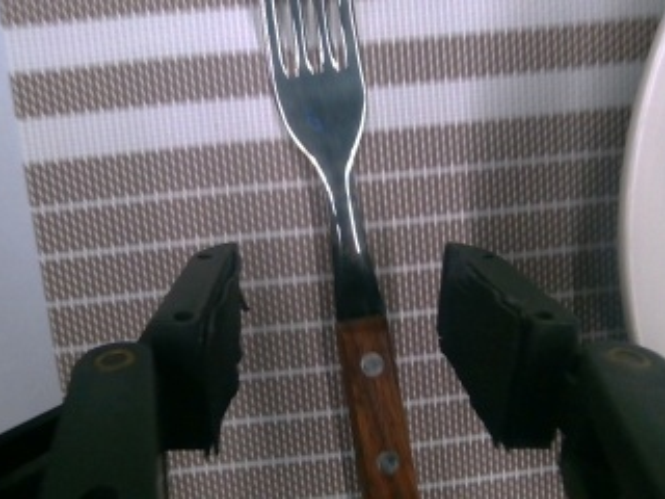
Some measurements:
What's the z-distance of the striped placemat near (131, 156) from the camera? Somewhere near 11.3 centimeters.
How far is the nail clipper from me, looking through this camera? I can't find the nail clipper in this picture.
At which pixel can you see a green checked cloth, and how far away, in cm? I don't see a green checked cloth.
